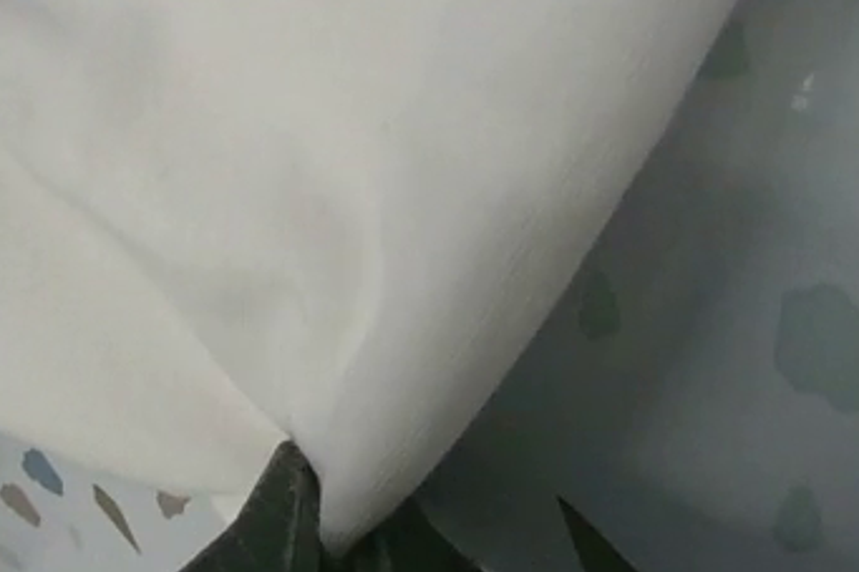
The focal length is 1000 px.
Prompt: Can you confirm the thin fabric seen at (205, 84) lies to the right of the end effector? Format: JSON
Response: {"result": false}

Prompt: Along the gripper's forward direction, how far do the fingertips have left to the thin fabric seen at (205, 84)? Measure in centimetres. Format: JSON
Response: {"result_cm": 2.6}

